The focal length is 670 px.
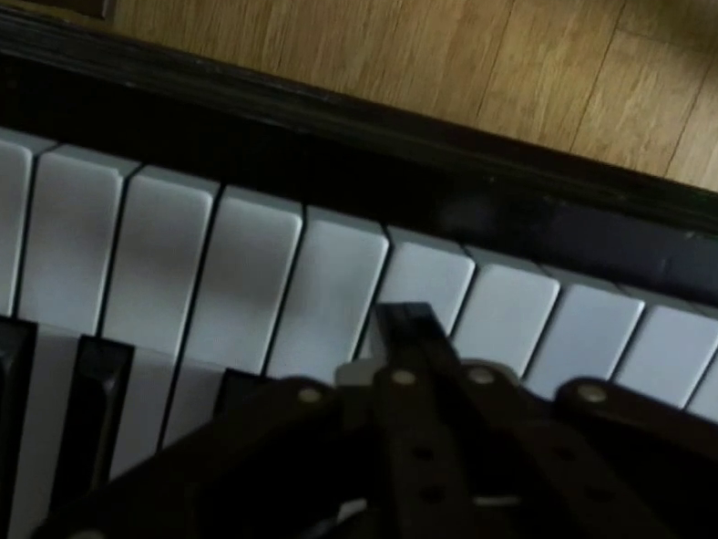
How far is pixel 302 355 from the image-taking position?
0.607 feet

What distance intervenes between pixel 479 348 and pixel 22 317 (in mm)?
126

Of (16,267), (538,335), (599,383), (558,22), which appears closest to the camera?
(599,383)

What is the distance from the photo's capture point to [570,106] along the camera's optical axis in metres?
0.93

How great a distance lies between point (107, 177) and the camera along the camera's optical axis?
0.16m

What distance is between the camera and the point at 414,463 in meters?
0.10

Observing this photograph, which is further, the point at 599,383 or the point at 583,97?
the point at 583,97

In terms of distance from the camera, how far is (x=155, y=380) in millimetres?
183

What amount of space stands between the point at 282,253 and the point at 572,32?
0.83 m

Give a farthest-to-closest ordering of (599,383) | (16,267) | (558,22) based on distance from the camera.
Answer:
(558,22) > (16,267) > (599,383)

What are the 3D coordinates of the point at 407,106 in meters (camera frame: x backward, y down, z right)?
(-0.904, -0.217, 0.062)

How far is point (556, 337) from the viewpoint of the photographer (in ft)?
0.62

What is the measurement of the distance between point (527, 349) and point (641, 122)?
0.85 metres

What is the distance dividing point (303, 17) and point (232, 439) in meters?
0.83

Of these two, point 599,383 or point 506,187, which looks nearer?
point 599,383

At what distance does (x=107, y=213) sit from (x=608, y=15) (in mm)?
876

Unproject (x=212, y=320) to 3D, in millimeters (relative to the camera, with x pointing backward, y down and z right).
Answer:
(-179, 14, -40)

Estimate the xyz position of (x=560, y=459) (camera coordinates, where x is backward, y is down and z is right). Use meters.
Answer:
(-0.100, 0.027, 0.028)

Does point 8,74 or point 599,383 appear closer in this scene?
point 599,383

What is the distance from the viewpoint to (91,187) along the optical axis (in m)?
0.16

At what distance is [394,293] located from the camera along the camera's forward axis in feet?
0.60

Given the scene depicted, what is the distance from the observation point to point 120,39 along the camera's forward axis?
0.20 meters
